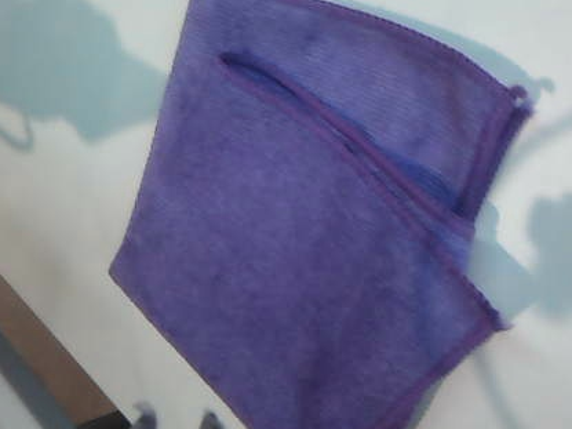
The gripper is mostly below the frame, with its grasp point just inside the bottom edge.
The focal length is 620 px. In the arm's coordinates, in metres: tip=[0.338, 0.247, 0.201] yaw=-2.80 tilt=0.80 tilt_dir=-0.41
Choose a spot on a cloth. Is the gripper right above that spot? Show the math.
Cloth: pixel (321, 260)
Where the gripper would land: (459, 283)
Error right in the image ≈ -0.055 m
Error up in the image ≈ 0.000 m
Image right, in the arm's axes = (cos(yaw), sin(yaw)) = (cos(-2.80), sin(-2.80)) = (-0.942, -0.335)
Image up, in the arm's axes = (-sin(yaw), cos(yaw)) = (0.335, -0.942)
Move = error right * image right + error up * image up = -0.055 * (-0.942, -0.335) + 0.000 * (0.335, -0.942) = (0.052, 0.018) m
Goal = tip + move = (0.338, 0.247) + (0.052, 0.018) = (0.390, 0.265) m
Length of the move = sqrt(0.052^2 + 0.018^2) = 0.055 m
Lined up (within 0.02 m)? 0.055 >= 0.02, so no
